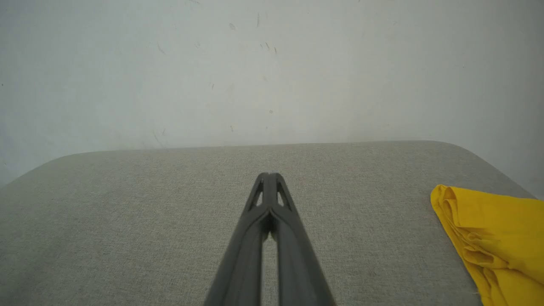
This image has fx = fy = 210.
Question: depth of the spot at (x=282, y=109)
Answer: About 57.8 cm

Question: depth of the spot at (x=94, y=84)
Answer: About 61.8 cm

Question: depth of the spot at (x=81, y=71)
Answer: About 60.3 cm

Question: depth of the spot at (x=386, y=278)
Answer: About 19.7 cm

